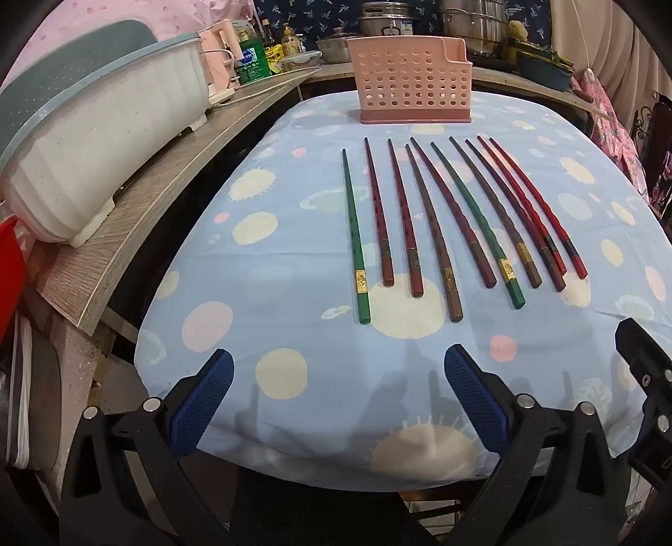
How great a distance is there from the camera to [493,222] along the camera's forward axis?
195 mm

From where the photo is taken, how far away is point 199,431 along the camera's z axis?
71 mm

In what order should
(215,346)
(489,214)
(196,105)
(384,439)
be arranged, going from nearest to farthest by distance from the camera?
(384,439), (215,346), (489,214), (196,105)

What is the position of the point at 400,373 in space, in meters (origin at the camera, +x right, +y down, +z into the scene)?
(0.037, 0.059, 0.140)

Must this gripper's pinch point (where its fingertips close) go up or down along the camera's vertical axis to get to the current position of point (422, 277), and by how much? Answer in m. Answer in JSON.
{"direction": "up", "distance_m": 0.031}

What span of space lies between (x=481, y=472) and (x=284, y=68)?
109.3 centimetres

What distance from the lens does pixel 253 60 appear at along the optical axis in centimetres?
57.7

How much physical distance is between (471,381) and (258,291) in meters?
0.16

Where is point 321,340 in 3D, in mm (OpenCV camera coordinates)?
(-10, 43, 161)

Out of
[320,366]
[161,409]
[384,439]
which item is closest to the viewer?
[161,409]

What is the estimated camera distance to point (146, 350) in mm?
180

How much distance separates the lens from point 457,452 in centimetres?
10.4

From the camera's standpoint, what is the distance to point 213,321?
0.607 ft

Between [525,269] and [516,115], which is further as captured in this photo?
[516,115]

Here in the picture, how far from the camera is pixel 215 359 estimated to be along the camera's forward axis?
100 millimetres

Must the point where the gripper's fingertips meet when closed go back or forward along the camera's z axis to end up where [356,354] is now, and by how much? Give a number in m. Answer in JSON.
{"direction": "forward", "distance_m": 0.021}

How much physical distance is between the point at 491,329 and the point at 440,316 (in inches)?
1.42

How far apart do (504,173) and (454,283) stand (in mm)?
175

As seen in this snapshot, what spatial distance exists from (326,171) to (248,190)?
0.325ft

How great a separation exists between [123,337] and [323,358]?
0.813 feet

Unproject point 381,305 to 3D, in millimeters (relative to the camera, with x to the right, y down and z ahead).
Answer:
(29, 22, 170)

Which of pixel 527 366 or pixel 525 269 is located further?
pixel 525 269

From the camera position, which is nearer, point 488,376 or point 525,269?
point 488,376

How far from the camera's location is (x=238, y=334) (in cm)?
17.4

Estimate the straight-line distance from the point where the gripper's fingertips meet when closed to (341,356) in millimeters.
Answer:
28

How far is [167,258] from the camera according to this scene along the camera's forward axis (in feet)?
1.76

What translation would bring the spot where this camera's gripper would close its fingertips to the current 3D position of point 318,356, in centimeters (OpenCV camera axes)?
(-1.2, 1.7, 2.4)
